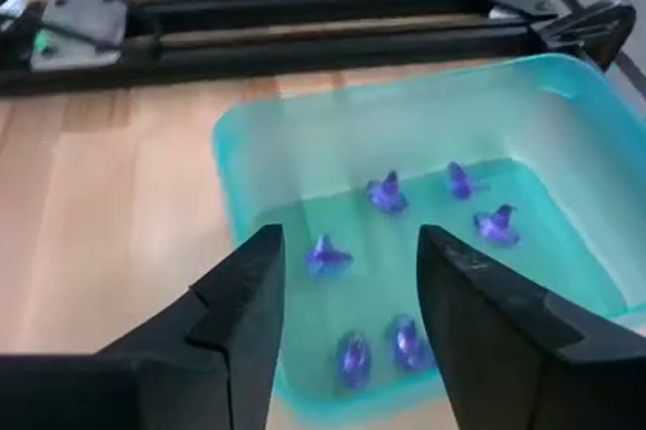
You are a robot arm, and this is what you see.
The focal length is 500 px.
### What depth does the camera see the purple trinket located at [491, 224] at?
a: 530 mm b: 121 mm c: 253 mm
c

### Estimate how far the purple trinket located at [491, 224] sits to the left or right of the gripper tips.
a: left by 80 mm b: right by 80 mm
b

